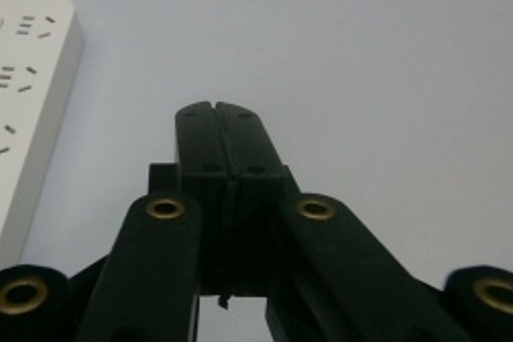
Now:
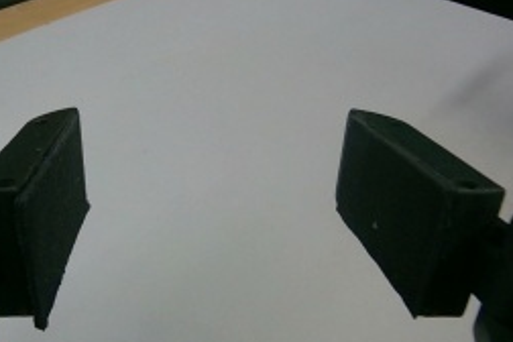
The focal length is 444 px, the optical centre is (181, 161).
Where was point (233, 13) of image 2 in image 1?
out of view
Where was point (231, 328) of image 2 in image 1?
hidden
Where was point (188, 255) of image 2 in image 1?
[302, 164]
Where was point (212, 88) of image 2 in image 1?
out of view
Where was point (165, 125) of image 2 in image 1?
[279, 18]
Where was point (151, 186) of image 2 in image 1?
[265, 87]
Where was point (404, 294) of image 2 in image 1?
on the gripper
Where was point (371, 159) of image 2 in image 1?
on the gripper
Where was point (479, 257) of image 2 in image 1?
on the gripper
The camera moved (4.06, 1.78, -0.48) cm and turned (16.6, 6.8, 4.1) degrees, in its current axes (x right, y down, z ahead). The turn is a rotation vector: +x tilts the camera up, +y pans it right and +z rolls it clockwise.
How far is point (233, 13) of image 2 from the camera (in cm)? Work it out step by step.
Match in image 1: out of view, so can't triangulate
Depth ~ 50.0 cm
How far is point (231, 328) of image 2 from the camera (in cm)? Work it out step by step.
Match in image 1: hidden, so can't triangulate
Depth ~ 23.7 cm
